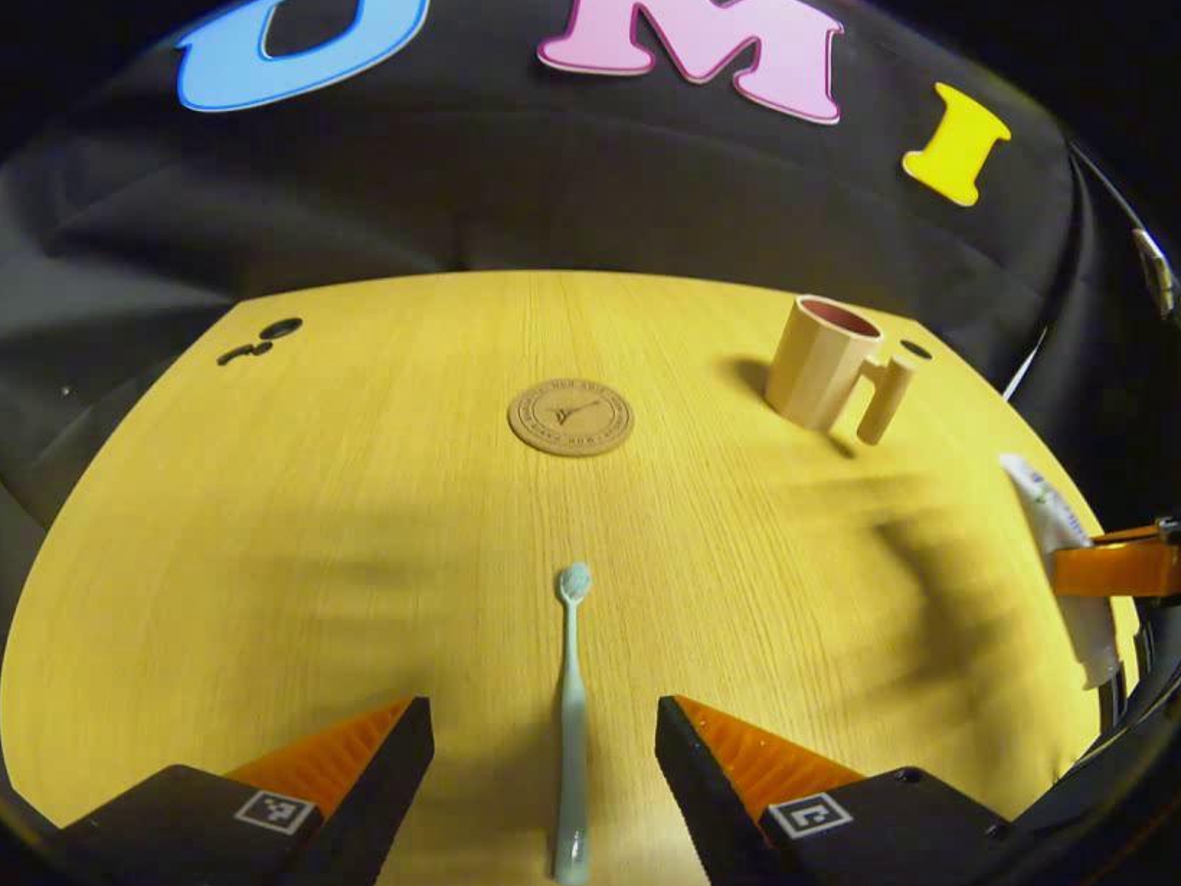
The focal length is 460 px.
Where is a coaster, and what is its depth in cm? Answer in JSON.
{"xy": [572, 415], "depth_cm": 32.9}
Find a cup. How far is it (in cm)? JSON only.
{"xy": [828, 339], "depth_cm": 27.4}
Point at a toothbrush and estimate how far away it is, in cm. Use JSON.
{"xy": [572, 581], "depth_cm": 23.5}
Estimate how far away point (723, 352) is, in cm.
41.9
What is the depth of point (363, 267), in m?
0.488
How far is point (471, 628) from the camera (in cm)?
21.5
